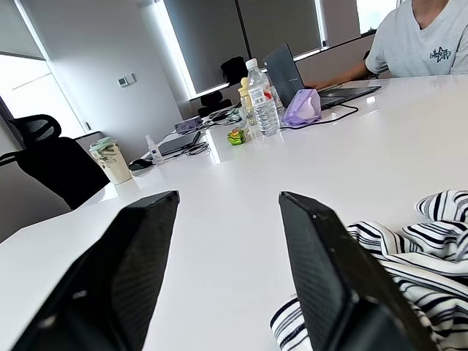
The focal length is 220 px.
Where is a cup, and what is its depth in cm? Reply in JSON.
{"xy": [110, 157], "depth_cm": 73.2}
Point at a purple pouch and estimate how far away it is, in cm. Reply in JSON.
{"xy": [301, 107], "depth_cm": 67.7}
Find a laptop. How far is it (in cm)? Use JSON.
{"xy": [289, 69], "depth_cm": 80.0}
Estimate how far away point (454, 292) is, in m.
0.145
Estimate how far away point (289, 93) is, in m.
0.871
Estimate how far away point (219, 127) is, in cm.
116.7
